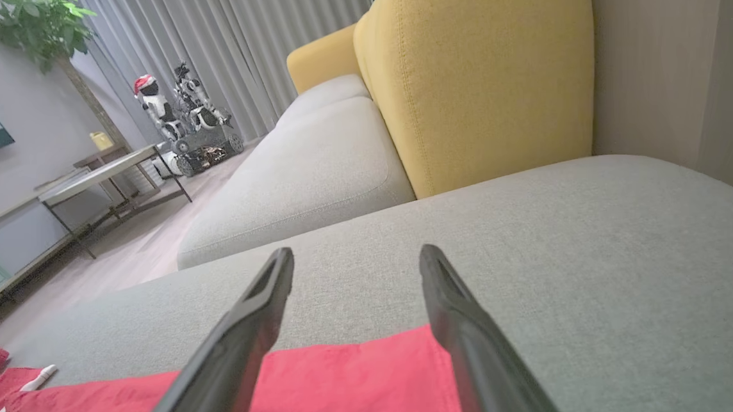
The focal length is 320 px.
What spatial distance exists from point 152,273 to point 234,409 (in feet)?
5.691

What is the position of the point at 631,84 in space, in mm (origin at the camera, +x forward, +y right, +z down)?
(460, 372, -171)

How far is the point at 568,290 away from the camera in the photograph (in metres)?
0.243

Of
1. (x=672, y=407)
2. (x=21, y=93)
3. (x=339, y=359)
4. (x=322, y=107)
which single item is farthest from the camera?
(x=21, y=93)

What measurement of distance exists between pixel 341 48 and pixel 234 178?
6.685 feet

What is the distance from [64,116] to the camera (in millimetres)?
2693

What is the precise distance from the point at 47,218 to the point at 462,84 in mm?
2813

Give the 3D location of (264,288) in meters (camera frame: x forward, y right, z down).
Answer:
(0.088, -0.029, 0.024)

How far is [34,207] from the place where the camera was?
1.960 metres

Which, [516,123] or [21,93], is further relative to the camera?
[21,93]

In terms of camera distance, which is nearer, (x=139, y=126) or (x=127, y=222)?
(x=127, y=222)

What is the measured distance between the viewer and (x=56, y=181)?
2.245 metres

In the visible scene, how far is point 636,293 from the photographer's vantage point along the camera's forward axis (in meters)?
0.224

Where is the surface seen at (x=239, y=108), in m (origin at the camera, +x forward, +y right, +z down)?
(3.624, -1.439, -1.107)

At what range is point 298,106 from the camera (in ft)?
6.555

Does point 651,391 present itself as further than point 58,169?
No

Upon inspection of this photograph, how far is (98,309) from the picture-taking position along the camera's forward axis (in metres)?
0.492

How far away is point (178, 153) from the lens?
10.303ft

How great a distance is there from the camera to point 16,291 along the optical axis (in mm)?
1963

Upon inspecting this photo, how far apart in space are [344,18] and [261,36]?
87.2 cm

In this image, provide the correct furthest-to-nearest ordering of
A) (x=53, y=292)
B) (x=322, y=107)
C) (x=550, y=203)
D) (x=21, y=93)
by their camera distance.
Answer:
(x=21, y=93), (x=53, y=292), (x=322, y=107), (x=550, y=203)

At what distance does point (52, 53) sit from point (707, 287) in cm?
399.8

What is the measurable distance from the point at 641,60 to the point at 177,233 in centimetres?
204.7
